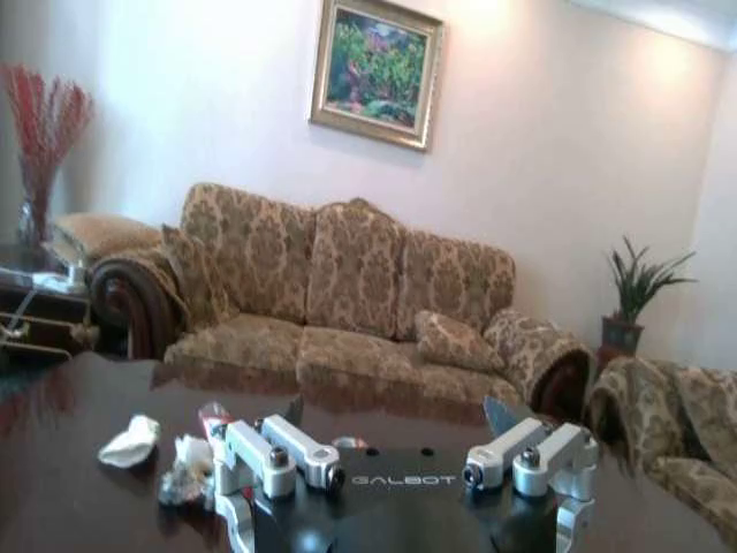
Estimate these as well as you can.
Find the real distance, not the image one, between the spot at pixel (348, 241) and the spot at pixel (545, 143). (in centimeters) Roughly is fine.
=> Just about 145 cm.
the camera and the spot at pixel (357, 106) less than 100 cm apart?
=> no
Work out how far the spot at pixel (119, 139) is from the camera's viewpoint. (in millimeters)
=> Around 2144 mm.
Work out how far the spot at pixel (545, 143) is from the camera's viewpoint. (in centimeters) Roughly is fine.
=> Roughly 249 cm.
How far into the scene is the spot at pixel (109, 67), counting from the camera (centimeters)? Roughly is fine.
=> Maybe 211 cm.
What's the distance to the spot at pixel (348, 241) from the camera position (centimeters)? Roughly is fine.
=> The camera is 209 cm from the spot at pixel (348, 241).
